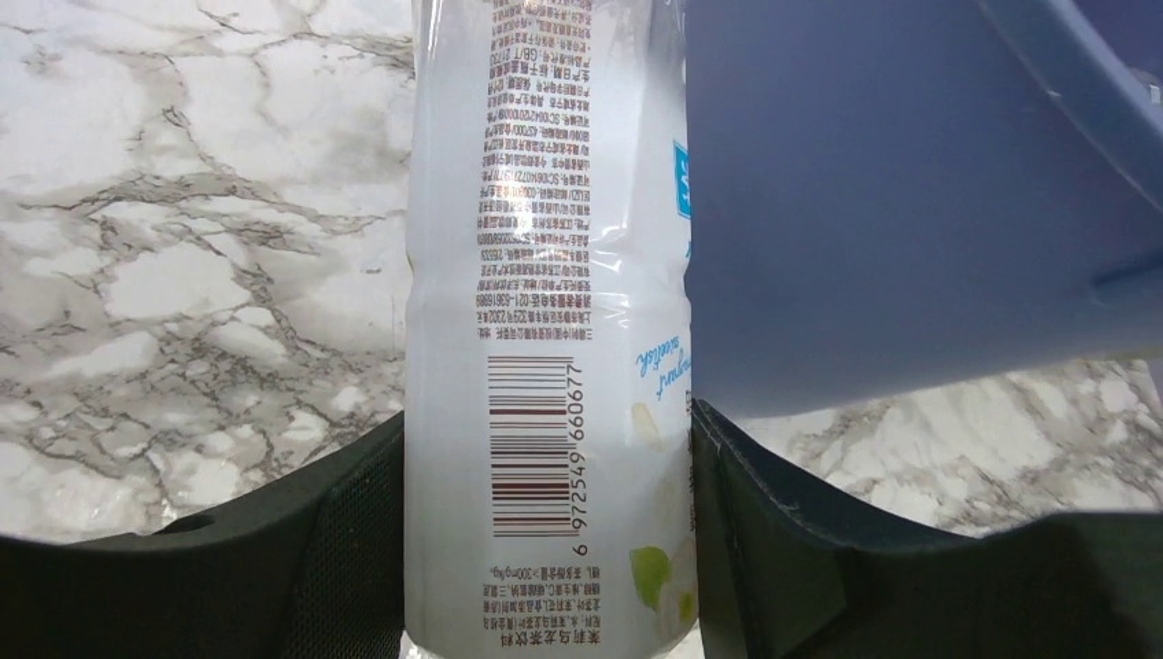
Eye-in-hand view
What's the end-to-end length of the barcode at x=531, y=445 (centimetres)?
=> 3 cm
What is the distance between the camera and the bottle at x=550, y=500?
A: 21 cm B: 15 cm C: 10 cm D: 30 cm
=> C
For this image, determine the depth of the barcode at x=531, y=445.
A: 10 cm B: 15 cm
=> A
